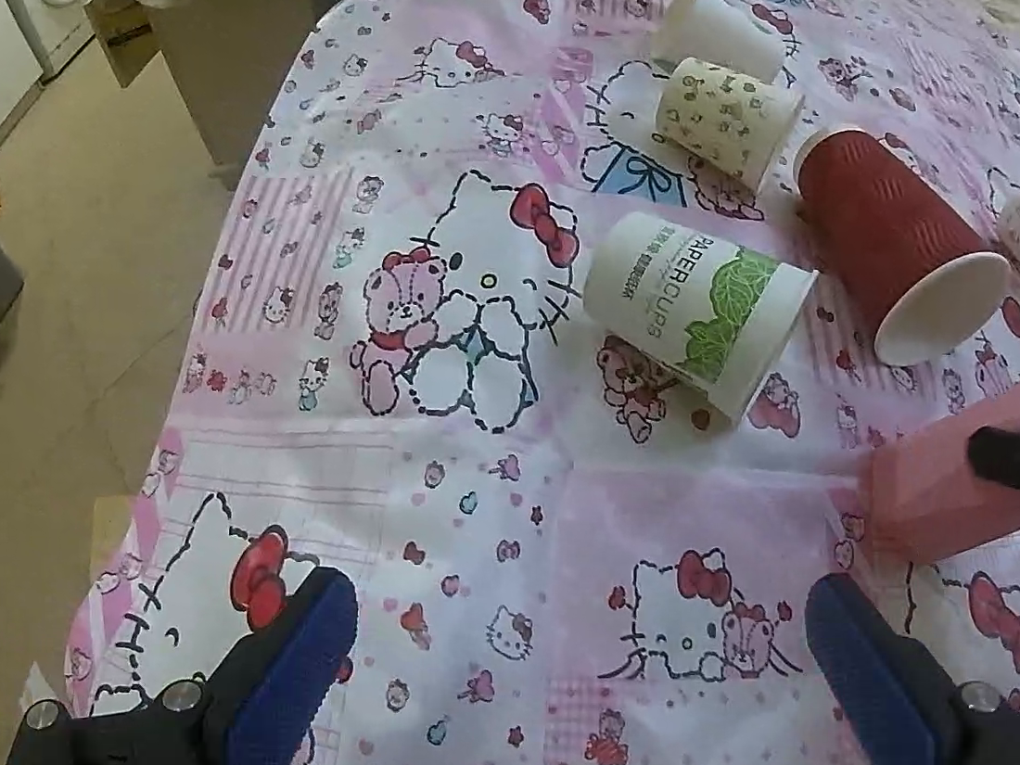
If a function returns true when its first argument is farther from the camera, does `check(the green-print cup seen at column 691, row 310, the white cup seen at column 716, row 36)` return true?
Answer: No.
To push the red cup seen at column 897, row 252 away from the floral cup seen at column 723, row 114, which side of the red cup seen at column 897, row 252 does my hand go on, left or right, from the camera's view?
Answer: Left.
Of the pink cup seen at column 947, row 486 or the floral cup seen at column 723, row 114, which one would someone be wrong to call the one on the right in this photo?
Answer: The floral cup.
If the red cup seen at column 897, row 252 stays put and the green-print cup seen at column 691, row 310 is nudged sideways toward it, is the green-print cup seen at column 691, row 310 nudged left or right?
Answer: Right.
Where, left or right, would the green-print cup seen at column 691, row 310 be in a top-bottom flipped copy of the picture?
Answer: Right.
